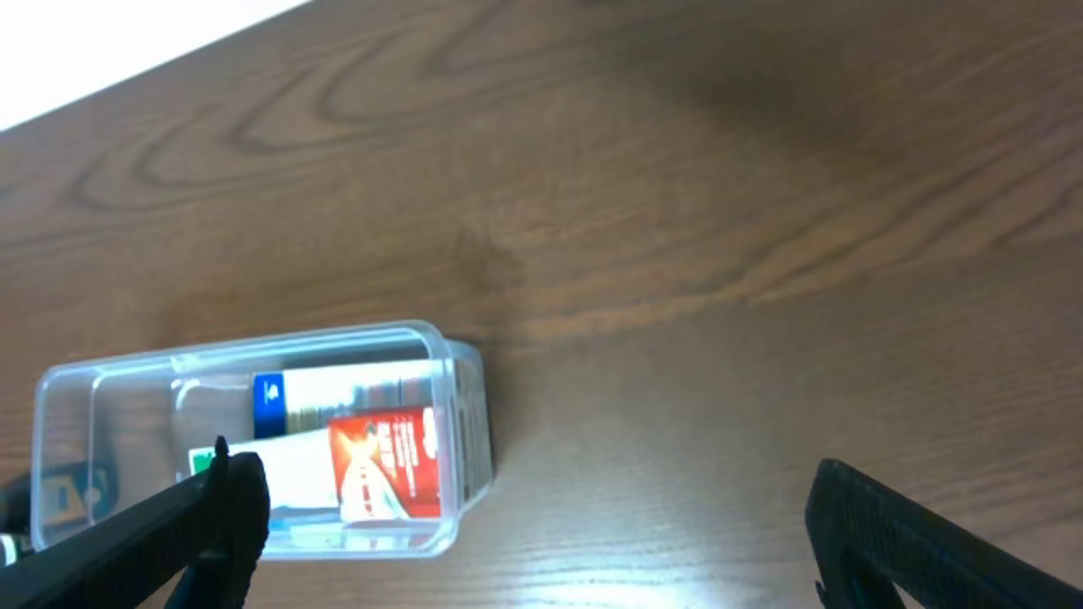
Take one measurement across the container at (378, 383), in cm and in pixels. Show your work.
True size ≈ 31.1 cm
Edge pixels: (34, 448), (488, 437)
Size in pixels = sqrt((488 - 34)^2 + (448 - 437)^2) = 454 px
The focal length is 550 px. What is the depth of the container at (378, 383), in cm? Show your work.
Depth = focal length * true size / size in pixels = 550 * 31.1 / 454 = 37.7 cm
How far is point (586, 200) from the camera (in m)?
0.396
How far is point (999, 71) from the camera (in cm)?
33.5
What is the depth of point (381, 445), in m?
0.341
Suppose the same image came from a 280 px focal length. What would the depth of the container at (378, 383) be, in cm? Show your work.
Depth = focal length * true size / size in pixels = 280 * 31.1 / 454 = 19.2 cm
